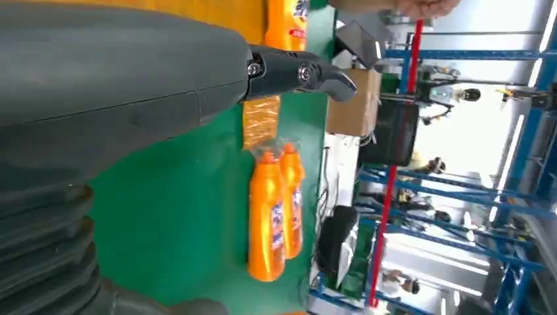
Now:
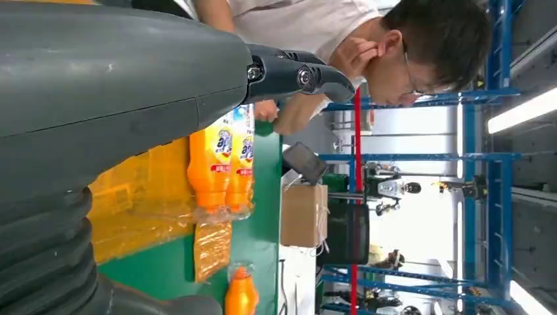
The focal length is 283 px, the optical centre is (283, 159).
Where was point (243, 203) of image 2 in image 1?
hidden
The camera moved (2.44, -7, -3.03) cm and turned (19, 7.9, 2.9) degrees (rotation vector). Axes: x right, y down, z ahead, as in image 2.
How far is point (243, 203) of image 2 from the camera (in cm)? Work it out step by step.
In image 1: hidden, so can't triangulate
Estimated depth ≈ 56.3 cm
